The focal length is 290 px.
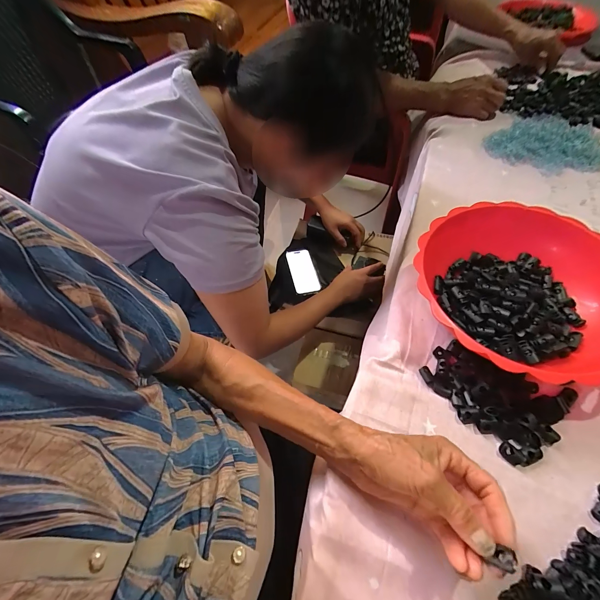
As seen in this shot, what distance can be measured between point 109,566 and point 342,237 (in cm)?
76.5

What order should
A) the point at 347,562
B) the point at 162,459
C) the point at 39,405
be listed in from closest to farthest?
the point at 39,405, the point at 162,459, the point at 347,562

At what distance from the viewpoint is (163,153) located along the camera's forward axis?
0.398 m

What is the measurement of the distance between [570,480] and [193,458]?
373 mm

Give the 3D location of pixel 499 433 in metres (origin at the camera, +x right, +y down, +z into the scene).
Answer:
(0.214, 0.143, 0.309)

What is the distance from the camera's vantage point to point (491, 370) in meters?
0.344

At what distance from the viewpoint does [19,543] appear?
145mm

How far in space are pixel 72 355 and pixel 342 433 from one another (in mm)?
224

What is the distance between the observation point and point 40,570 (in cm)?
15.3

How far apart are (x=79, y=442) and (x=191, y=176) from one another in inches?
13.39

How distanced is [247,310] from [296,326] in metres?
0.144

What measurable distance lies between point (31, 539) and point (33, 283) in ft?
0.439

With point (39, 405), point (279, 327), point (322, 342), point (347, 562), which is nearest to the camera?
point (39, 405)

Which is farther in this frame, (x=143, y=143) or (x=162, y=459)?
(x=143, y=143)

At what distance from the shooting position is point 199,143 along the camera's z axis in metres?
0.408

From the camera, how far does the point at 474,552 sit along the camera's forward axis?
220 mm

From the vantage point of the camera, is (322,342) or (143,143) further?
(322,342)

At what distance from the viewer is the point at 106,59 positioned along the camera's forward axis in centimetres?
89.4

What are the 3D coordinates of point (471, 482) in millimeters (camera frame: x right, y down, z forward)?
(148, 157, 249)

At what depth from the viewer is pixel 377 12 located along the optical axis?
0.723m

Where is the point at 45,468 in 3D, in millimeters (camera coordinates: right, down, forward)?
(-142, 94, 161)

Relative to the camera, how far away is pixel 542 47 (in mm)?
779

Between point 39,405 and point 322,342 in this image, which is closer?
point 39,405
